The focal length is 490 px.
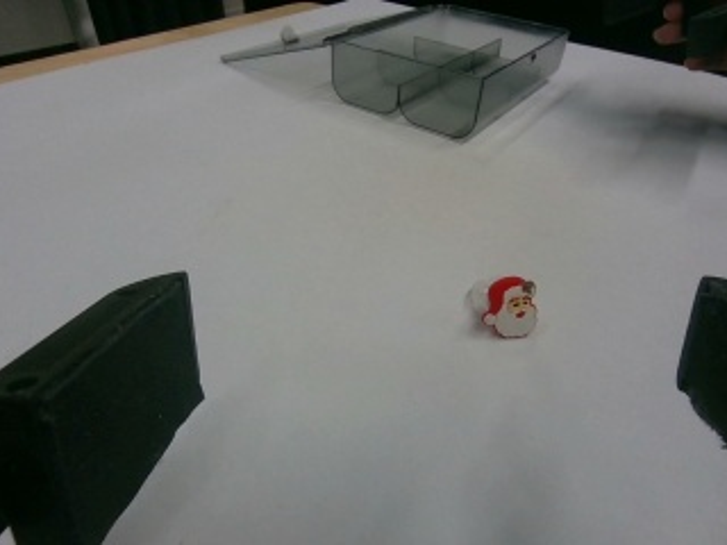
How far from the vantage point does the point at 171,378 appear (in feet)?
0.27

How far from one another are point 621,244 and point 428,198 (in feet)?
0.35

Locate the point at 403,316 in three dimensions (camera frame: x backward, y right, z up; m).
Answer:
(-0.209, 0.017, -0.019)

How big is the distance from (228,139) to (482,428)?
249mm

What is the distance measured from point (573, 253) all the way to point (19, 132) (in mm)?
340

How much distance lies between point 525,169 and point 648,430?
19.2 centimetres

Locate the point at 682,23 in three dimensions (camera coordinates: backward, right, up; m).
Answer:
(-0.340, 0.230, 0.179)

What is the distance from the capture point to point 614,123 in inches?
15.00

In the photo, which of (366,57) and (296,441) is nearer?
(296,441)

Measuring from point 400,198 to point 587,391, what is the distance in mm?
146

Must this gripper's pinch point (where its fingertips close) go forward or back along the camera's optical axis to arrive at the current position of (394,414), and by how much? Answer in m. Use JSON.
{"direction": "forward", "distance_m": 0.059}

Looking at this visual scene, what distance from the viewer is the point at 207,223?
25.4cm

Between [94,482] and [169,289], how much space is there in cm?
2.9

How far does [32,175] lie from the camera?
0.28 m

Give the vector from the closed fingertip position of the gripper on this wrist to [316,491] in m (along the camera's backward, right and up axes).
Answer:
(-0.037, -0.030, -0.059)

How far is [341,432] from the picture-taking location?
0.544 feet

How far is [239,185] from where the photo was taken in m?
0.28

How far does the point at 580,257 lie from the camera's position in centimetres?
24.5

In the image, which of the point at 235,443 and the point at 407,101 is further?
the point at 407,101

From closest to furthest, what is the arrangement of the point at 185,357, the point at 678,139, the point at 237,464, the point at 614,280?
the point at 185,357
the point at 237,464
the point at 614,280
the point at 678,139

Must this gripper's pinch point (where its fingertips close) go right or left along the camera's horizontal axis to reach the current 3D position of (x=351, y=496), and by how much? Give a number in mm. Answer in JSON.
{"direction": "left", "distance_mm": 20}

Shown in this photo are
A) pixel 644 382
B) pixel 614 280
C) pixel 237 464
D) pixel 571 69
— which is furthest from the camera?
pixel 571 69

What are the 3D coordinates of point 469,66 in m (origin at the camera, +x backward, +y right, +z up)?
(-0.433, 0.094, 0.183)

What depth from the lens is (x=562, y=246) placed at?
0.25 metres

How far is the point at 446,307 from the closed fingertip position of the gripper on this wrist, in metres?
0.10

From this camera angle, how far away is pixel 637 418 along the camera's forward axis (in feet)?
0.57

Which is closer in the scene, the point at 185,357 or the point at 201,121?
the point at 185,357
